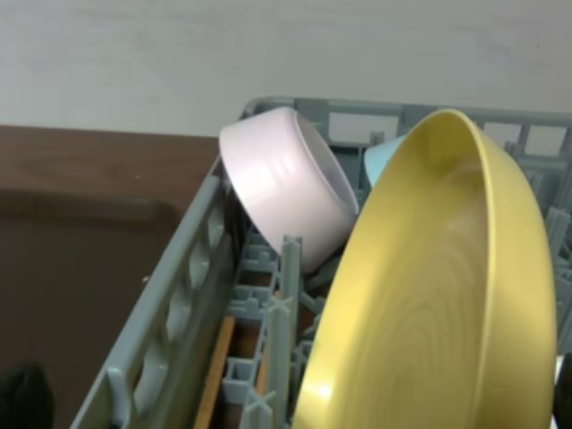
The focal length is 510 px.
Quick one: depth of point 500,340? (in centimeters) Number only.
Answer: 9.8
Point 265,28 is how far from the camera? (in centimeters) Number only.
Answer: 56.0
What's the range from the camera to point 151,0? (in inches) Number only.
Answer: 21.9
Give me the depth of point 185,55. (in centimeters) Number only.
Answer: 58.3
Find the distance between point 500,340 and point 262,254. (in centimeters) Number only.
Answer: 29.7
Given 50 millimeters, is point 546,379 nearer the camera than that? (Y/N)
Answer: N
